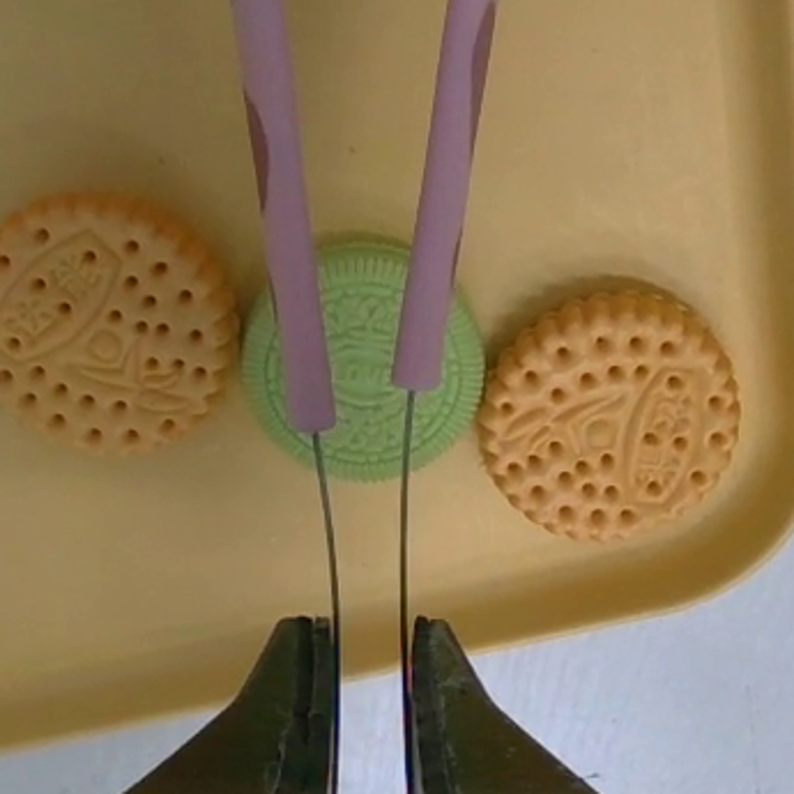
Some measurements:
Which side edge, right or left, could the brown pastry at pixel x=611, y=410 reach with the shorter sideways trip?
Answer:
right
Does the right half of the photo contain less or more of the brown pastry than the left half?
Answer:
more
